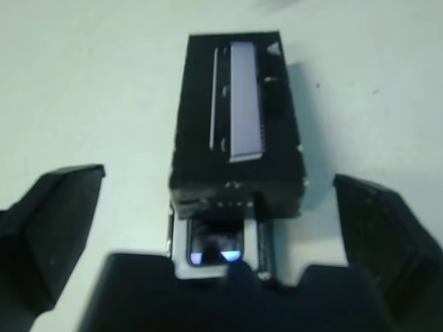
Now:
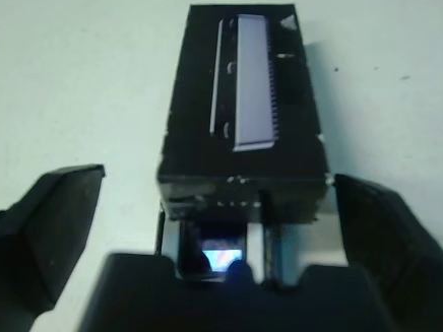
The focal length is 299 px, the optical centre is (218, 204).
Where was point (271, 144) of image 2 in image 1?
[260, 155]
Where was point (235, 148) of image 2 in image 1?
[230, 160]
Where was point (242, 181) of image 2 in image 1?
[237, 186]
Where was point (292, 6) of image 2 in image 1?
[277, 33]
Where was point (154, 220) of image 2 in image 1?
[165, 218]
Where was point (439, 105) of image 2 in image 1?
[405, 112]
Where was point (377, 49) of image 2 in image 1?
[353, 65]
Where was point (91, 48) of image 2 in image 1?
[101, 70]
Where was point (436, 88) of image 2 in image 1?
[403, 98]
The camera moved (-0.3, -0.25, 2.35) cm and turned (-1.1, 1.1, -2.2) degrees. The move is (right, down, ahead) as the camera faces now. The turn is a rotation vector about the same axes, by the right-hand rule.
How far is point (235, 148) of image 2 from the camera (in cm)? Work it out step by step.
Match in image 1: (230, 160)
Lens distortion: small
Corrected for the turn = (230, 160) rotated by (1.1, -1.1, 2.2) degrees = (226, 155)
Parallax in x = 226 - 235 = -9 px, too small to triangulate
Estimated depth ≈ 10.3 cm
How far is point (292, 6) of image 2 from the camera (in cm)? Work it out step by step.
Match in image 1: (277, 33)
Lens distortion: small
Corrected for the turn = (277, 33) rotated by (1.1, -1.1, 2.2) degrees = (278, 28)
Parallax in y = 28 - 6 = 22 px
Pixels from centre = 28 - 204 = -176 px
Depth = (focal length · move down - pixels from centre · move ahead) / parallax = (299 · (-0.25) - (-176) · 2.35) / 22 = (-74.75 - (-413.6)) / 22 = 338.85 / 22 = 15.4 cm
